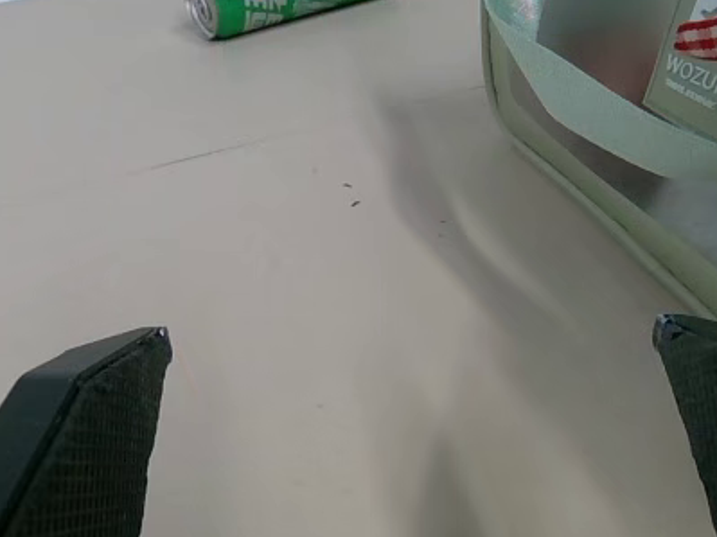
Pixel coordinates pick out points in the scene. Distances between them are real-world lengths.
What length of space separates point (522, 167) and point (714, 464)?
21.3 cm

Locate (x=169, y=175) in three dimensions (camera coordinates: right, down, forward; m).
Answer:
(-0.081, -0.040, 0.307)

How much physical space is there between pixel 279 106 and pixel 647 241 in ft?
0.658

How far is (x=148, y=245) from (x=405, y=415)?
0.129 metres

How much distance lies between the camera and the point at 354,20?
463 millimetres

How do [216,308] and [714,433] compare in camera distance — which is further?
[216,308]

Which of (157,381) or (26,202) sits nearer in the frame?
(157,381)

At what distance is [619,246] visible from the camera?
0.788 ft

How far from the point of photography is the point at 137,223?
0.900 feet

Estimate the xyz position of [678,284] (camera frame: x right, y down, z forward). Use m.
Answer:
(0.098, 0.005, 0.217)

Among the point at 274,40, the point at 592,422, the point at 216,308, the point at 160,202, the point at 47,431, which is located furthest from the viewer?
the point at 274,40

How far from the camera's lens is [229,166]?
309 mm

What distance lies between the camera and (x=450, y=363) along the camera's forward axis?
197 mm

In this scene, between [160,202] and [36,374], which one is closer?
[36,374]

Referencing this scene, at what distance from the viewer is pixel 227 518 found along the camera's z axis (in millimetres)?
158

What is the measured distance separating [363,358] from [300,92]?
0.686 ft

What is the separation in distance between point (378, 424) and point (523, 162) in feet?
0.504

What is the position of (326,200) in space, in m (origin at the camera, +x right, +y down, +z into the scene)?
(-0.013, -0.026, 0.278)

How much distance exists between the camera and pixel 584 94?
0.588ft

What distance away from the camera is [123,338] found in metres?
0.095

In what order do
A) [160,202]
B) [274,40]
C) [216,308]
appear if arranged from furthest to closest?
[274,40]
[160,202]
[216,308]

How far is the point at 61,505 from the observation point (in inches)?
2.60

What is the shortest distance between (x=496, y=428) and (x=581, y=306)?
60 mm
